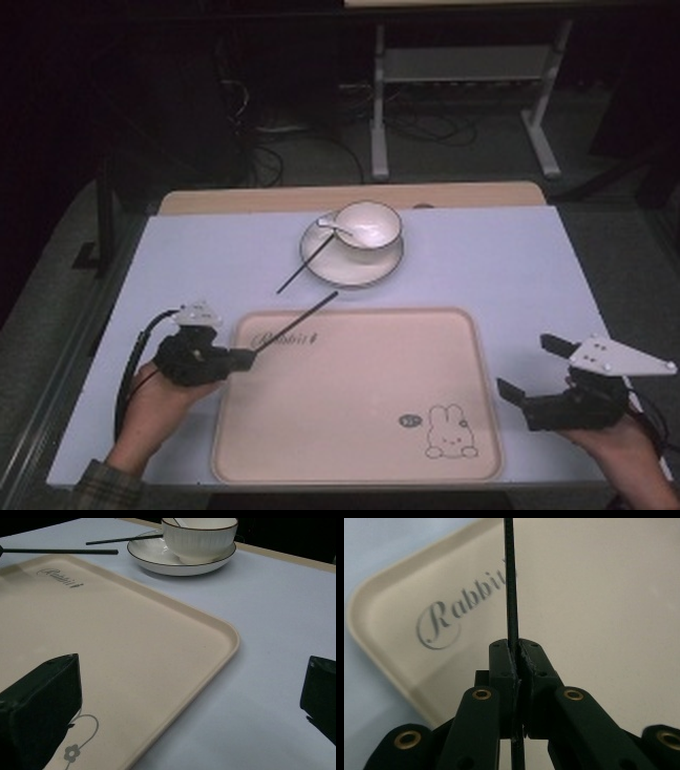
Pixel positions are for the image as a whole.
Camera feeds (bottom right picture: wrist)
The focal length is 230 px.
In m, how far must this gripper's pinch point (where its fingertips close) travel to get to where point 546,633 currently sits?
0.07

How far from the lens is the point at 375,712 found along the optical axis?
12.3 centimetres

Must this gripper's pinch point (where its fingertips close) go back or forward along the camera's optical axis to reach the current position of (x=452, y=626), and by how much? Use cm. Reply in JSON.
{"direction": "forward", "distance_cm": 4.3}

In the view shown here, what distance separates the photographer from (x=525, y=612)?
0.576ft

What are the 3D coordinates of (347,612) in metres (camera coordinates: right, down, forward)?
(-0.101, -0.019, 0.130)

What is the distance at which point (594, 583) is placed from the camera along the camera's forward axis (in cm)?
20.7

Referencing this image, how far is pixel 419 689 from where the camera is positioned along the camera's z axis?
13.2cm

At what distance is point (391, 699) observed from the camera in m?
0.13

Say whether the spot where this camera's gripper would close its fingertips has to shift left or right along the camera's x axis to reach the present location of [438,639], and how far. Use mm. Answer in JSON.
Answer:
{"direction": "left", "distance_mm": 50}

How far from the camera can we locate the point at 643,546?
0.25 metres

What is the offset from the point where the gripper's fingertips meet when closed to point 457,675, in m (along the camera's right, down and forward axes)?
(-0.035, 0.014, 0.029)

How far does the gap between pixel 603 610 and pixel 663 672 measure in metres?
0.06

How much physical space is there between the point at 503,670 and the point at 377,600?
0.394ft

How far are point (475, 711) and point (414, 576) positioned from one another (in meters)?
0.14

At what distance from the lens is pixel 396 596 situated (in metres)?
0.15

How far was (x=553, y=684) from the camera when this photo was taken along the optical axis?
7.7 cm

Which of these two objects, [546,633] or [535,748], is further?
[546,633]

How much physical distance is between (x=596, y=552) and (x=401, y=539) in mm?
179

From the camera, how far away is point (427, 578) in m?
0.17

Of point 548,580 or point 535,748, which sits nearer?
point 535,748

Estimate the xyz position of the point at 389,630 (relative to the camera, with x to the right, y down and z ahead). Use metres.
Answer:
(-0.081, -0.009, 0.143)

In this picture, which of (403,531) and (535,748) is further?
(403,531)

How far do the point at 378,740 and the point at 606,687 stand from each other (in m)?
0.15

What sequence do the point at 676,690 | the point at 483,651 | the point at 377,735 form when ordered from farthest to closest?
1. the point at 676,690
2. the point at 483,651
3. the point at 377,735

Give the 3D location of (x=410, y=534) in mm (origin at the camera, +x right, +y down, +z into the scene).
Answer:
(-86, -93, 184)

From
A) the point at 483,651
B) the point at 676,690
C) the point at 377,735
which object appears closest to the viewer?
the point at 377,735
